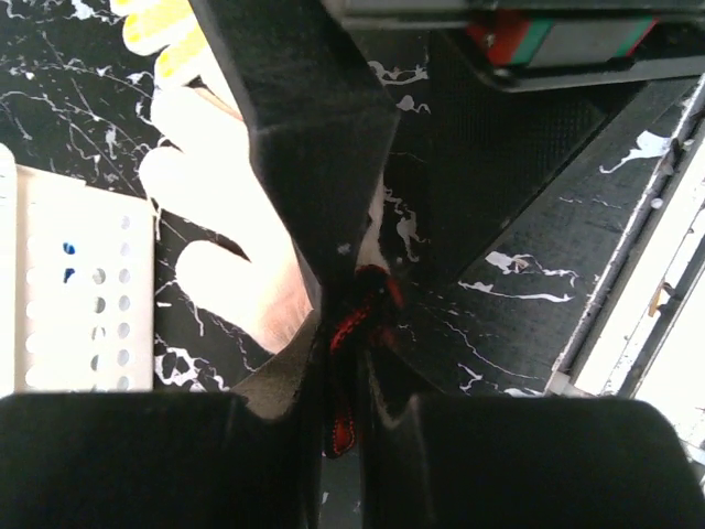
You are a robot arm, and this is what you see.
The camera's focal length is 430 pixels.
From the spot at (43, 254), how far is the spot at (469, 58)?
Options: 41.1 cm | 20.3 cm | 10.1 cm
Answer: 20.3 cm
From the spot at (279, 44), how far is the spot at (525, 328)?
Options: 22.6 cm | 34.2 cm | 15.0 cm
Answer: 15.0 cm
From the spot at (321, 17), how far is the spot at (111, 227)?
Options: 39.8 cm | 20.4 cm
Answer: 20.4 cm
